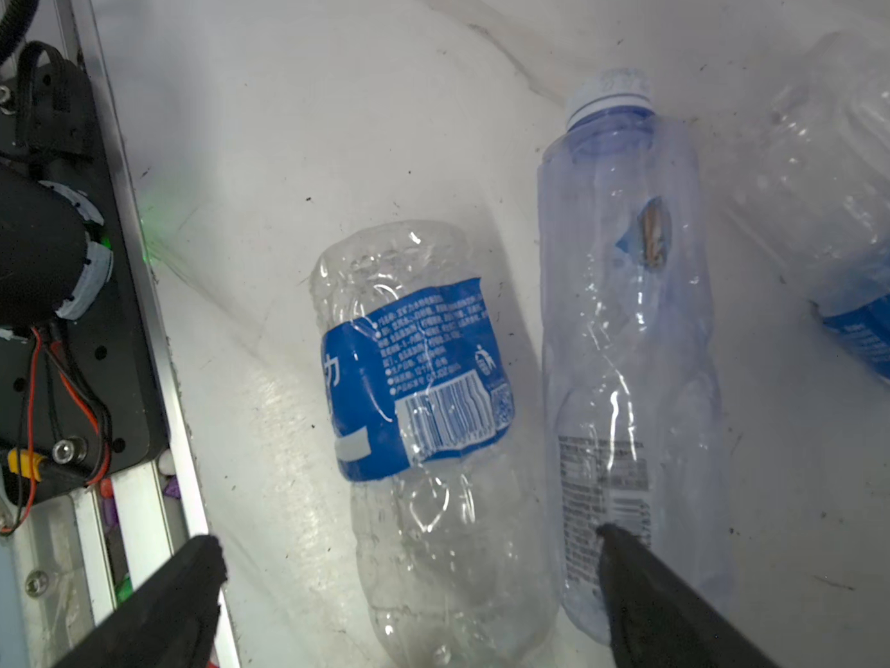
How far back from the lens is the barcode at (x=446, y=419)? 12.7cm
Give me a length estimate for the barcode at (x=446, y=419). 2.8cm
